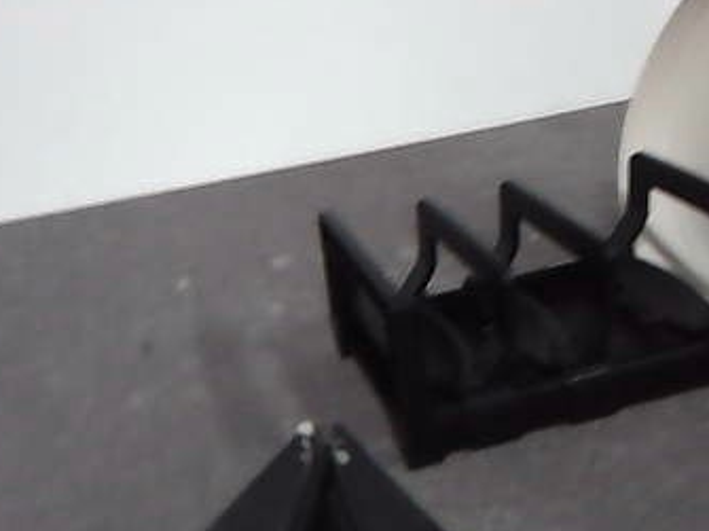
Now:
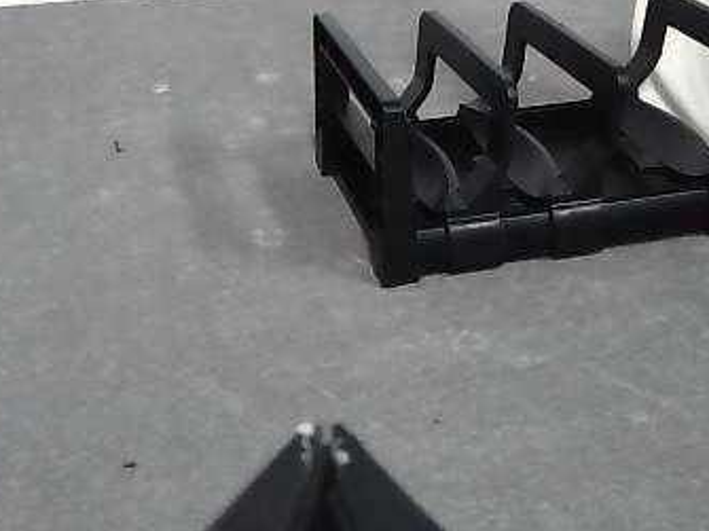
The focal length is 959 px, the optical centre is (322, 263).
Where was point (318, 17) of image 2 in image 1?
[323, 216]
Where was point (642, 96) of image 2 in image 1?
[636, 252]
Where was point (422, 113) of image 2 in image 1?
[430, 289]
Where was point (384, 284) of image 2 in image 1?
[410, 466]
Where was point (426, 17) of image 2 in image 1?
[423, 205]
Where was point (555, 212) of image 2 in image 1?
[565, 380]
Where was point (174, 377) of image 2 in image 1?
out of view
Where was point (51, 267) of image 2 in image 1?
[92, 480]
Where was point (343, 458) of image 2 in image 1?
on the gripper
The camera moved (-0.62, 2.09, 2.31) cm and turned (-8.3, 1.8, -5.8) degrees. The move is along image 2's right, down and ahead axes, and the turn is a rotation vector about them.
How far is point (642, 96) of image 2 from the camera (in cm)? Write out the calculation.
Same point in image 1: (636, 252)
Lens distortion: small
Without the rotation = (636, 252) rotated by (8.3, -1.8, 5.8) degrees = (612, 143)
Disparity in y = 143 - 96 = 47 px
Pixels from centre = 143 - 263 = -120 px
Depth = (focal length * move down - pixels from centre * move ahead) / disparity = (959 * 2.09 - (-120) * 2.31) / 47 = (2004.31 - (-277.2)) / 47 = 2281.51 / 47 = 48.5 cm
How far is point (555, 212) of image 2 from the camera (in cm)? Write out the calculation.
Same point in image 1: (565, 380)
Lens distortion: small
Without the rotation = (565, 380) rotated by (8.3, -1.8, 5.8) degrees = (525, 262)
Disparity in y = 262 - 212 = 50 px
Pixels from centre = 262 - 263 = -1 px
Depth = (focal length * move down - pixels from centre * move ahead) / disparity = (959 * 2.09 - (-1) * 2.31) / 50 = (2004.31 - (-2.31)) / 50 = 2006.62 / 50 = 40.1 cm
